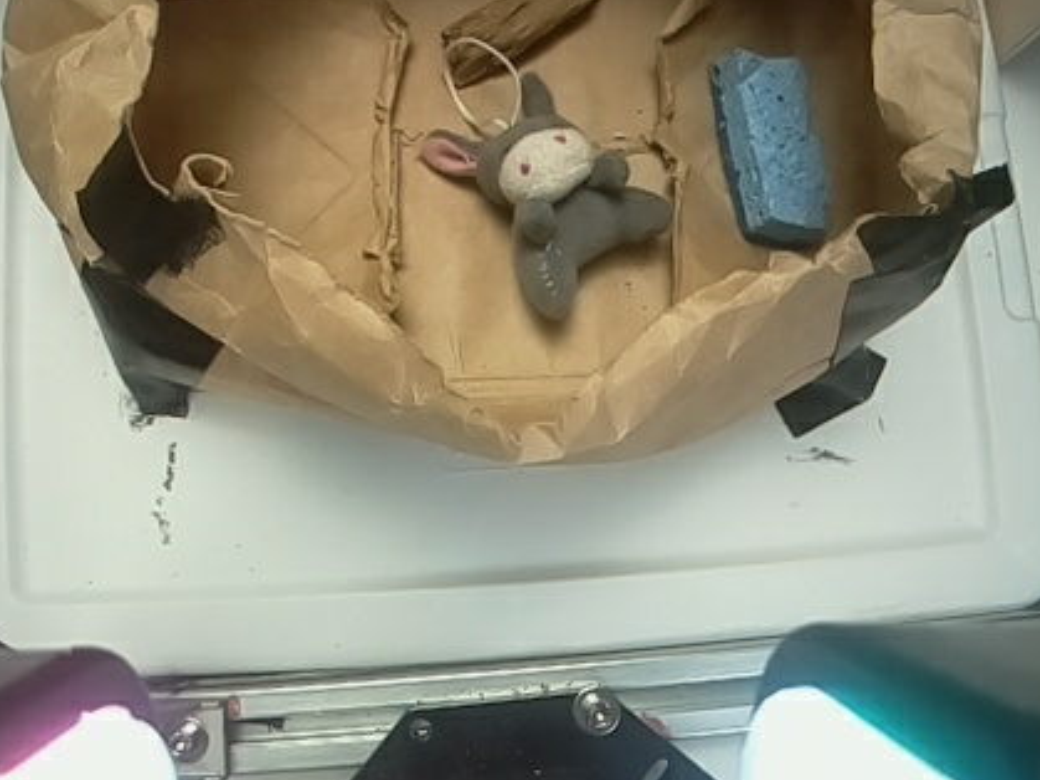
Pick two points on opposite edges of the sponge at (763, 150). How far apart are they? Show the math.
Physical span ~ 3.2 cm
Opposite edges: (722, 159), (819, 140)
Span in the image = sqrt((819 - 722)**2 + (159 - 140)**2) = 99 px
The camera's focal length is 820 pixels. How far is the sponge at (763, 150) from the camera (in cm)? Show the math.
Distance = focal length * physical span / span in the image = 820 * 3.2 / 99 = 26.5 cm
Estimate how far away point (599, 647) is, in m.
0.269
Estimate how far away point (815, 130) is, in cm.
26.5
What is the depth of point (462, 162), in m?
0.275
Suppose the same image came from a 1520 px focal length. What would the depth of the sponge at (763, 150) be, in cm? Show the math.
Distance = focal length * physical span / span in the image = 1520 * 3.2 / 99 = 49.1 cm
